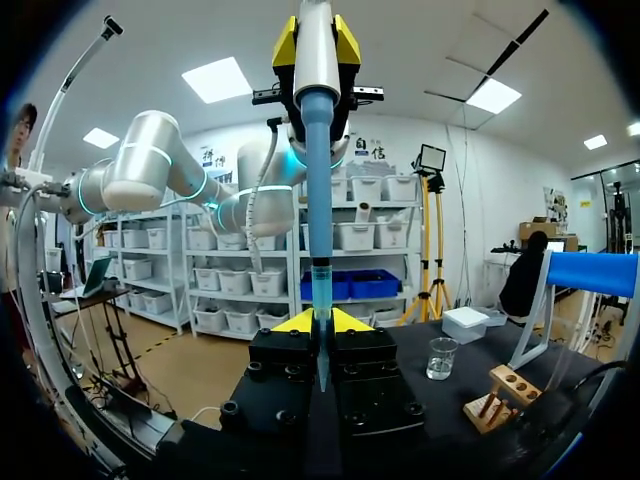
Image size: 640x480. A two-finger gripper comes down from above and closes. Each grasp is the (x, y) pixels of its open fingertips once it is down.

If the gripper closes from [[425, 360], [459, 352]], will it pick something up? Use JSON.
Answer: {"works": true}

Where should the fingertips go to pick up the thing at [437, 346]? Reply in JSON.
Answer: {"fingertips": [[423, 354], [459, 357]]}

